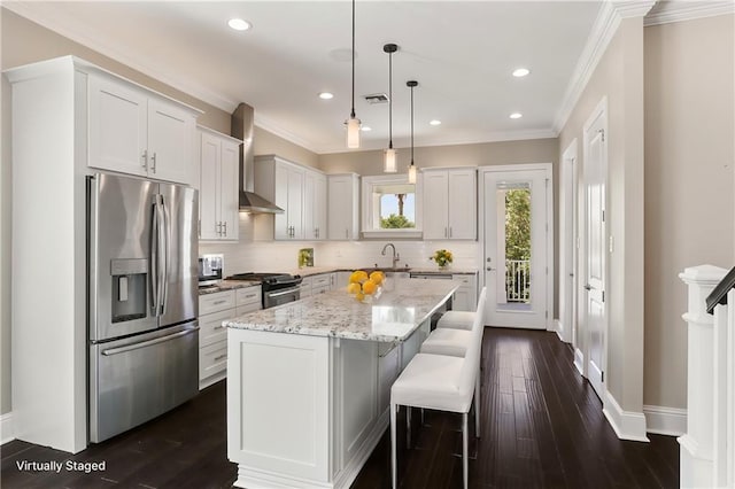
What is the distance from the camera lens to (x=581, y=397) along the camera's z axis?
3.41 metres

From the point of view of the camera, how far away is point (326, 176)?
6648mm

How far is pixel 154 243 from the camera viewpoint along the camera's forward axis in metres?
2.91

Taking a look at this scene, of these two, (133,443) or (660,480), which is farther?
(133,443)

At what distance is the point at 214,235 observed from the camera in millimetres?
4125

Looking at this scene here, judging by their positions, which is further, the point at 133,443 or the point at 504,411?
the point at 504,411

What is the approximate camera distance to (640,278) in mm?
2682

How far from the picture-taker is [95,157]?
2.62 m

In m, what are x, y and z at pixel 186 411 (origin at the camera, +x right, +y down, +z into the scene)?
(-1.44, 1.33, 3.18)

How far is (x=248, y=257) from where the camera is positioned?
505 centimetres

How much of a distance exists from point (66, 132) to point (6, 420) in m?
1.94

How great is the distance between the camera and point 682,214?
2.73 meters

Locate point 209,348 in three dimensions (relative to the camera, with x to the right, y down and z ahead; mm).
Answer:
(-1461, 962, 3695)

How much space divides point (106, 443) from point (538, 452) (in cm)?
279

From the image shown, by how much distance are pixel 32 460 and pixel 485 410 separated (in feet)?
10.1

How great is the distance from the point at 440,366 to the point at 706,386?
124 centimetres

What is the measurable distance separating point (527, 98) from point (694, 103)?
6.73 feet

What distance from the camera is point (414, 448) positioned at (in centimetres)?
256

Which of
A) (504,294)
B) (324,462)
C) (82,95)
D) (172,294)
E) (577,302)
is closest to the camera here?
(324,462)

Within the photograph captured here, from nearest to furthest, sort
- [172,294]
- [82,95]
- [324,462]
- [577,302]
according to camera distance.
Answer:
[324,462] < [82,95] < [172,294] < [577,302]

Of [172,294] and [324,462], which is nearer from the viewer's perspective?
[324,462]

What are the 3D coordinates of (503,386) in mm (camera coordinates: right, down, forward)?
(1250, 1303, 3668)

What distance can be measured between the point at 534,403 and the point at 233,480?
93.3 inches
